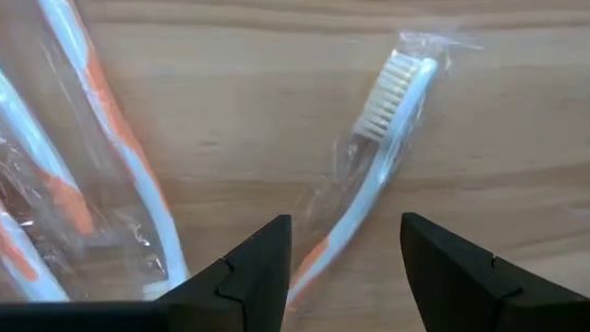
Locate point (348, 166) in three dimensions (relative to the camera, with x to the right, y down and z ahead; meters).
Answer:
(0.019, 0.000, 0.124)

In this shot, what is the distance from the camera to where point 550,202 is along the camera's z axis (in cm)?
12.4

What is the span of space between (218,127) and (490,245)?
11.2cm

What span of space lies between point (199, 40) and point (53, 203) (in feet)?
0.257

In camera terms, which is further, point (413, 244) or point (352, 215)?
point (352, 215)

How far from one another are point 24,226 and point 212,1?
4.10 inches

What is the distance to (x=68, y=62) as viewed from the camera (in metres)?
0.120

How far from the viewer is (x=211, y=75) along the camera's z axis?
0.120 m

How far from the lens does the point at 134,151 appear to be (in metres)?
0.124

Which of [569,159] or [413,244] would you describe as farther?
[569,159]

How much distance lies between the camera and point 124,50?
0.392 ft

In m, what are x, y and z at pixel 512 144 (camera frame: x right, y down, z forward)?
(0.080, -0.008, 0.121)

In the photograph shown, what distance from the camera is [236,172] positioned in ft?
0.410

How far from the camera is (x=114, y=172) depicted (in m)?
0.126

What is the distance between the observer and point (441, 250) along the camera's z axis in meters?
0.076

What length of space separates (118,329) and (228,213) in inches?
3.61

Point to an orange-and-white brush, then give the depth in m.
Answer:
[370,178], 0.124 m
